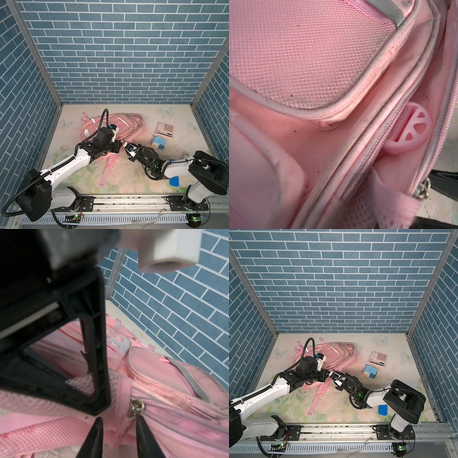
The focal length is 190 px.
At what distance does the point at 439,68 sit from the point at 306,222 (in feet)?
0.369

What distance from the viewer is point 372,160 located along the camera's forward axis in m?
0.099

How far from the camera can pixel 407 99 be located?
0.106m

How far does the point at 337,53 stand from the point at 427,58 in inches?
2.32

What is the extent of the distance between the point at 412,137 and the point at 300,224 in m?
0.070

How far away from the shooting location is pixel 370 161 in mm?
98

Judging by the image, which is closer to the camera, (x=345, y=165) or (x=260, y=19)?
(x=345, y=165)

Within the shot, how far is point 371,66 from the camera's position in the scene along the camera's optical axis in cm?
11.4

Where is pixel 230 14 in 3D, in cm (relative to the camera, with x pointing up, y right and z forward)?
(5.6, -6.4, 13.4)

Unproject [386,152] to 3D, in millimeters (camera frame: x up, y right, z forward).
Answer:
(-20, 25, 102)

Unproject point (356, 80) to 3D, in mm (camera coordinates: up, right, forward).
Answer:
(18, 9, 112)

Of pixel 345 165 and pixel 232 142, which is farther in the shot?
pixel 232 142

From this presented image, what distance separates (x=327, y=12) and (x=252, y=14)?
4.4cm

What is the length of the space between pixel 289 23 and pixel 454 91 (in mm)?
109

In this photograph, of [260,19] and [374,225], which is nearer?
[374,225]

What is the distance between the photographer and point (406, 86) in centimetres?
10.5

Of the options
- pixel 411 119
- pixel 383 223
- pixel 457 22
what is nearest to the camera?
pixel 383 223

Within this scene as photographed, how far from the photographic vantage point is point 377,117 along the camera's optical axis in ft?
0.326

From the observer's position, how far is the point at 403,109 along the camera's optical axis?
0.345 ft

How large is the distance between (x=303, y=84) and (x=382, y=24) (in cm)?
6.7

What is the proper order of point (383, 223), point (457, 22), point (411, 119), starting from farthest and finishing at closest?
point (457, 22) > point (411, 119) > point (383, 223)

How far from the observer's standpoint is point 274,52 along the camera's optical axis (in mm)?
122

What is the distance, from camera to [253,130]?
0.124m
